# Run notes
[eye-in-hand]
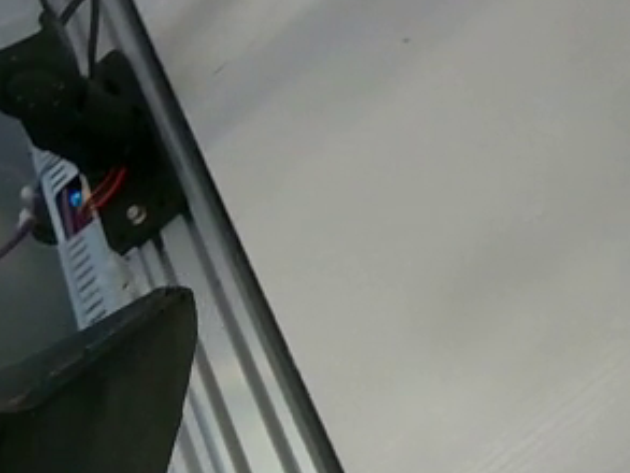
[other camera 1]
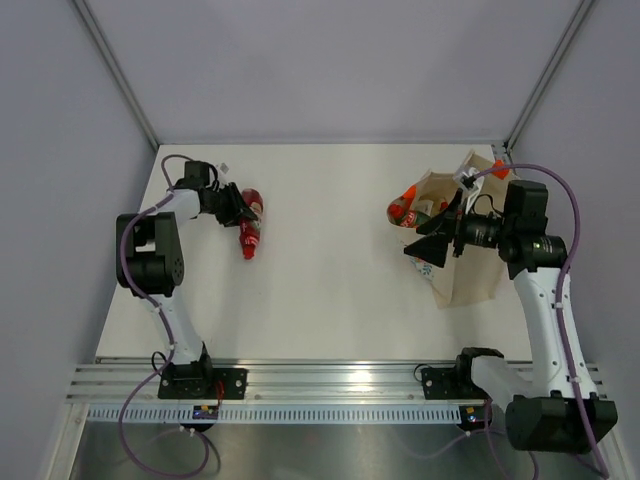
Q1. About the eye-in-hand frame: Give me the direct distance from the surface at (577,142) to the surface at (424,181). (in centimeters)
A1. 10.0

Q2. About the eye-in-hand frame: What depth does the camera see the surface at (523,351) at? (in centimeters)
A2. 44.5

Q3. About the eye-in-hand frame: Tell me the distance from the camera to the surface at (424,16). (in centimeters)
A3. 57.8

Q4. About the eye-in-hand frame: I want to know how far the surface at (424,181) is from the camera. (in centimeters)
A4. 52.4

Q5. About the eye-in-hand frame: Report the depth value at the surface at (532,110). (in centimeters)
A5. 49.8

